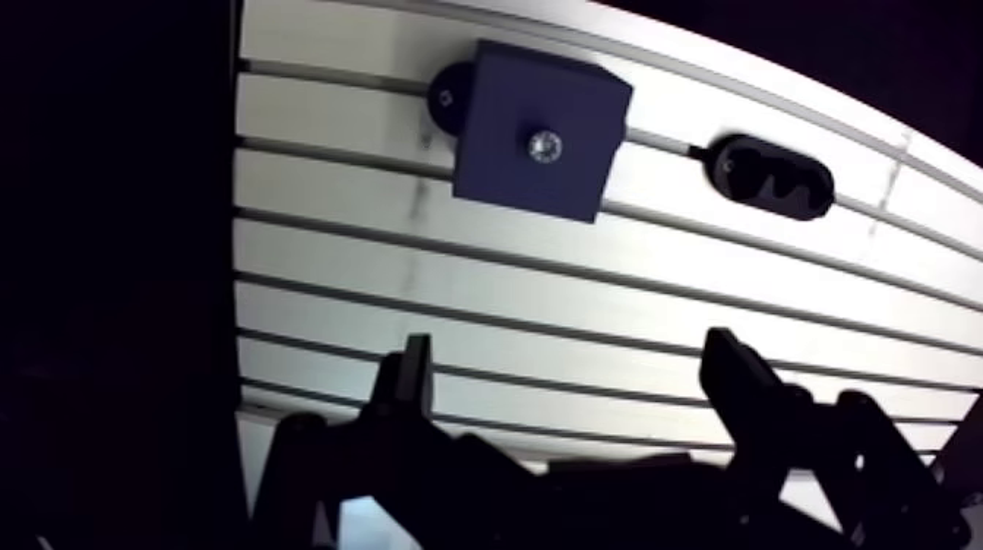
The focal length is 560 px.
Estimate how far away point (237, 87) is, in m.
0.316
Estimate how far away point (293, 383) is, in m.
0.428
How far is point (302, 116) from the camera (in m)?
0.324
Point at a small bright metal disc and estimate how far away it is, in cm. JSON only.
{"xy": [544, 145], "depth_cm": 25.8}
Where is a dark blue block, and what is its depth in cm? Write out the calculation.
Position in the image: (512, 89)
Edges: (466, 117), (620, 147)
Apparent size = √((620 − 466)² + (147 − 117)²) = 157 px
Physical size ≈ 7.6 cm
Distance = focal length × physical size / apparent size = 560 × 7.6 / 157 = 27.1 cm
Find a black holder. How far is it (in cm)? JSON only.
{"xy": [773, 176], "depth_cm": 30.8}
